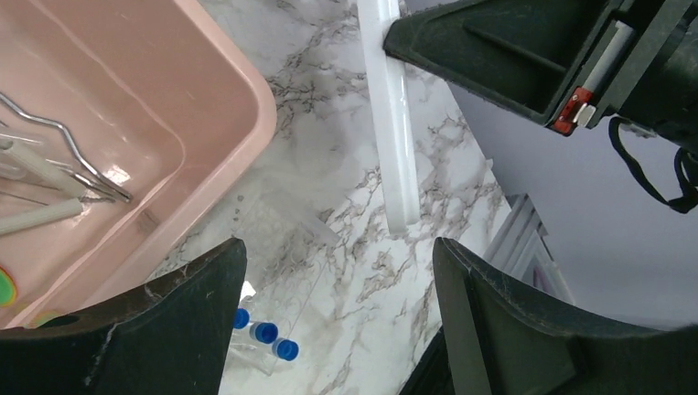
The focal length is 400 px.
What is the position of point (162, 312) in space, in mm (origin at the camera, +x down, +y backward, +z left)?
(24, -84, 39)

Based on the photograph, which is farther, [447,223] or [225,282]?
[447,223]

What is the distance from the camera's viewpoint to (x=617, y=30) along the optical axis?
158 mm

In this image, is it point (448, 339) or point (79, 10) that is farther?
point (79, 10)

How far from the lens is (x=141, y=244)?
170mm

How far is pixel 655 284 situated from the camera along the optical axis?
2.002ft

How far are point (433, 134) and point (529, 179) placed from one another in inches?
8.38

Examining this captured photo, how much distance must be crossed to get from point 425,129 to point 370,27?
14.32 inches

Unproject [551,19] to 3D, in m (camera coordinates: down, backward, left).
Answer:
(-0.079, -0.172, -0.090)

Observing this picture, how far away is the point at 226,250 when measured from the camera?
0.126m

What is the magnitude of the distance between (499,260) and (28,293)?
0.549 m

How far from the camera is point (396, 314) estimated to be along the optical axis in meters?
0.448

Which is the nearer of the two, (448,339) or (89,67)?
(448,339)

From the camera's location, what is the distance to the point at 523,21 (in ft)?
0.570

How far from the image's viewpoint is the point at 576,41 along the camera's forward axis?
167 millimetres

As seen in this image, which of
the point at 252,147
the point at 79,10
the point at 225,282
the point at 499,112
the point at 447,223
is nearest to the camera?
the point at 225,282

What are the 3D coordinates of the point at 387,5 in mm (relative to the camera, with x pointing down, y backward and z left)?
(-88, -179, -18)

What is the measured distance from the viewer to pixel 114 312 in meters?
0.079

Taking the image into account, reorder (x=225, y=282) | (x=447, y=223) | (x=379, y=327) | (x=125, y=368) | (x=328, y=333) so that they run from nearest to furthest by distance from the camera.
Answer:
1. (x=125, y=368)
2. (x=225, y=282)
3. (x=328, y=333)
4. (x=379, y=327)
5. (x=447, y=223)

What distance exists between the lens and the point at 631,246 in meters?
0.599

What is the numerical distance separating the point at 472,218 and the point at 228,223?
1.184ft

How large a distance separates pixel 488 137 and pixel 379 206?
0.288 meters

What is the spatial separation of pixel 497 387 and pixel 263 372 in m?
0.300
